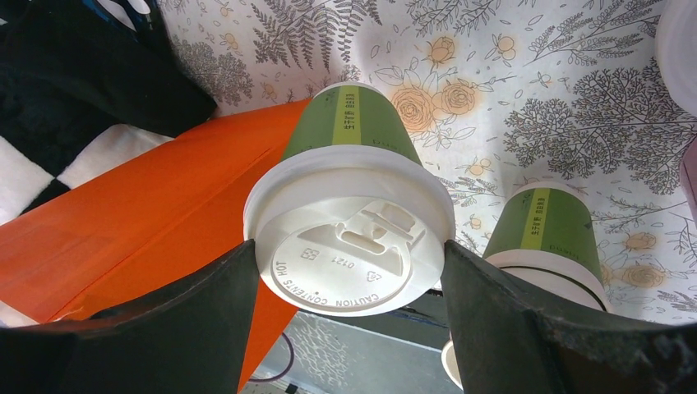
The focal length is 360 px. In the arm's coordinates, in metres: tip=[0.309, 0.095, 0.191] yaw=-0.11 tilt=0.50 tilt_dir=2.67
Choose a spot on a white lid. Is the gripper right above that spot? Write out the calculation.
White lid: at (349, 217)
Going straight down, the gripper lands at: (349, 244)
Offset right in the picture: about 0.005 m
Offset up in the picture: about 0.026 m
Picture right, in the arm's axes = (cos(yaw), sin(yaw)) = (cos(-0.11), sin(-0.11)) = (0.994, -0.110)
Picture up, in the arm's axes = (-sin(yaw), cos(yaw)) = (0.110, 0.994)
Move = offset right * picture right + offset up * picture up = 0.005 * (0.994, -0.110) + 0.026 * (0.110, 0.994) = (0.008, 0.025) m
Target = tip + move = (0.309, 0.095) + (0.008, 0.025) = (0.317, 0.120) m
Length of the move = sqrt(0.008^2 + 0.025^2) = 0.026 m
Lined up (within 0.02 m)? 0.026 >= 0.02, so no
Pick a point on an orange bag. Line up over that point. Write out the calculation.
Orange bag: at (144, 225)
Going straight down, the gripper lands at: (349, 244)
Offset right in the picture: about -0.123 m
Offset up in the picture: about -0.029 m, ignoring height (the point only appears above the landing spot because of the viewpoint)
Picture right, in the arm's axes = (cos(yaw), sin(yaw)) = (cos(-0.11), sin(-0.11)) = (0.994, -0.110)
Picture up, in the arm's axes = (-sin(yaw), cos(yaw)) = (0.110, 0.994)
Move = offset right * picture right + offset up * picture up = -0.123 * (0.994, -0.110) + (-0.029) * (0.110, 0.994) = (-0.125, -0.015) m
Target = tip + move = (0.309, 0.095) + (-0.125, -0.015) = (0.184, 0.080) m
Length of the move = sqrt((-0.125)^2 + (-0.015)^2) = 0.126 m
Lined up already (within 0.02 m)? 0.126 >= 0.02, so no
